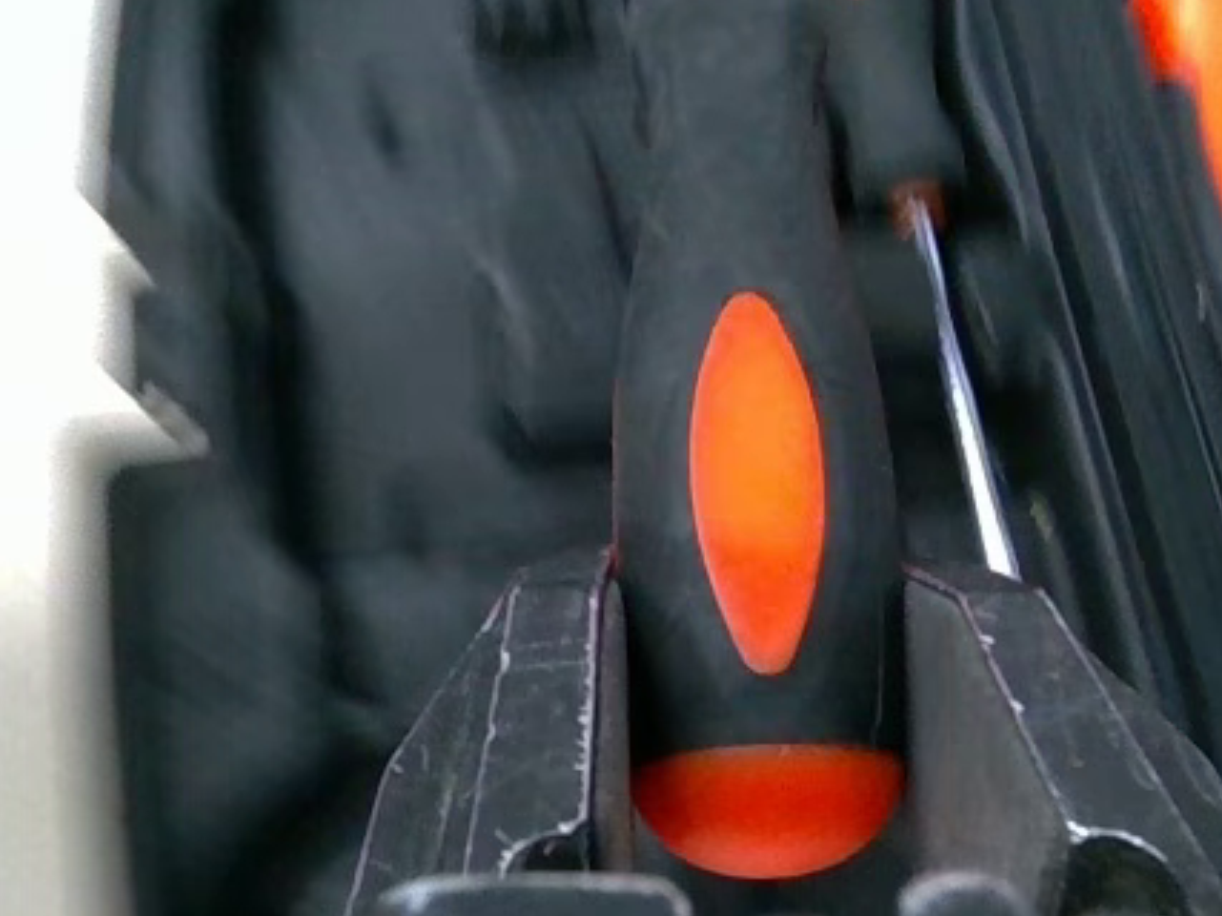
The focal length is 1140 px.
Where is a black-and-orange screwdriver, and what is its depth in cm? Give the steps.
Pixel: (754, 496)
Edges: (620, 385), (874, 367)
Span in the image = √((874 − 620)² + (385 − 367)²) = 255 px
Actual span ≈ 2.2 cm
Distance from the camera = focal length × actual span / span in the image = 1140 × 2.2 / 255 = 9.8 cm
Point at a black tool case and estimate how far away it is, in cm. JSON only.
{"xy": [373, 190], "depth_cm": 17.1}
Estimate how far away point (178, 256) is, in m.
0.156
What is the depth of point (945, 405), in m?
0.161
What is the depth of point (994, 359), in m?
0.162
